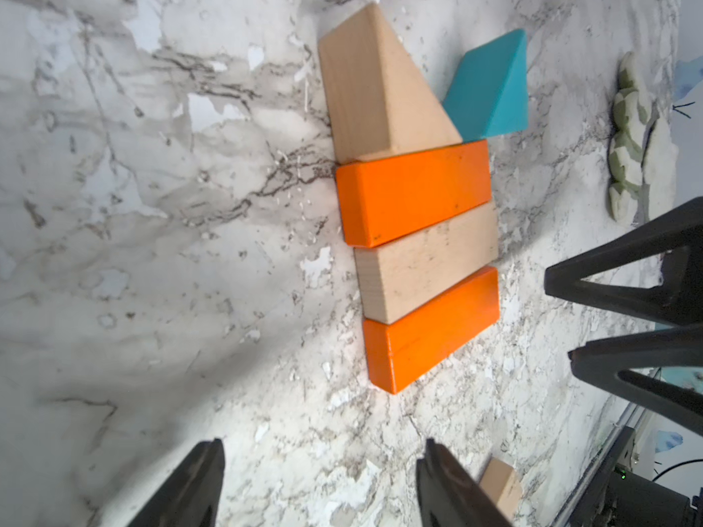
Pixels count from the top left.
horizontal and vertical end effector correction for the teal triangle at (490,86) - right 7.4 centimeters, up 8.6 centimeters
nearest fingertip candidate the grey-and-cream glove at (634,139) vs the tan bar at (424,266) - the tan bar
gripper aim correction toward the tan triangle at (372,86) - right 1.7 centimeters, up 8.7 centimeters
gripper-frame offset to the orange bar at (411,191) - right 3.8 centimeters, up 5.1 centimeters, forward 6.9 centimeters
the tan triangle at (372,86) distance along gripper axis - 5.5 centimeters
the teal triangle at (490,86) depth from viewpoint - 14.4 centimeters
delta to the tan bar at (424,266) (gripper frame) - right 4.6 centimeters, up 2.2 centimeters, forward 6.6 centimeters
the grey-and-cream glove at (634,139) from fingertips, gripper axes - right 30.5 centimeters, up 4.2 centimeters, forward 27.8 centimeters
